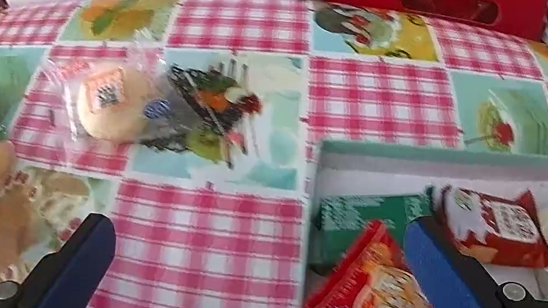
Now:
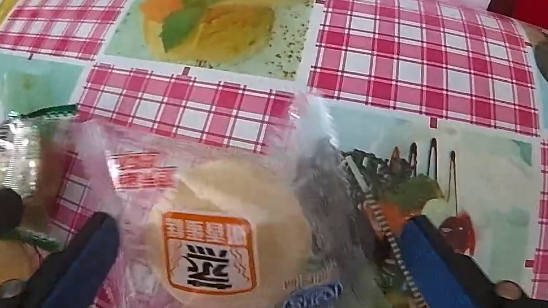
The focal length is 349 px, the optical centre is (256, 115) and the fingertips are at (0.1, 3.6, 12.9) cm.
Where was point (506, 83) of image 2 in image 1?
[287, 30]
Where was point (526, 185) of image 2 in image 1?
[297, 79]
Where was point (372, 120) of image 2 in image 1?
[199, 55]
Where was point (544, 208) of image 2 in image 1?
[312, 90]
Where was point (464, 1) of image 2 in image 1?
out of view
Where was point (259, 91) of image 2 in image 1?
[141, 48]
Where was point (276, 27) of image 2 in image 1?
[153, 19]
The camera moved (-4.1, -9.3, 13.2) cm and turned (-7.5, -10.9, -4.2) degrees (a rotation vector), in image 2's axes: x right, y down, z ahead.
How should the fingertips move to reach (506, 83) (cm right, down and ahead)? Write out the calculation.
Same point in image 1: (287, 30)
Lens distortion: too large to triangulate
Depth ~ 14.8 cm
Right of the camera ~ 13.1 cm
Down from the camera ~ -1.7 cm
From the fingertips = (right, down, depth) - fingertips = (13.1, -1.7, 14.8) - (0.1, 3.6, 12.9) = (13.0, -5.3, 1.9) cm
Would closing now pinch that exact spot? no
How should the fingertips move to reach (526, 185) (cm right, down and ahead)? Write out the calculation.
Same point in image 1: (297, 79)
Lens distortion: too large to triangulate
Depth ~ 12.6 cm
Right of the camera ~ 12.7 cm
Down from the camera ~ 3.3 cm
From the fingertips = (right, down, depth) - fingertips = (12.7, 3.3, 12.6) - (0.1, 3.6, 12.9) = (12.6, -0.3, -0.3) cm
Would closing now pinch that exact spot? no
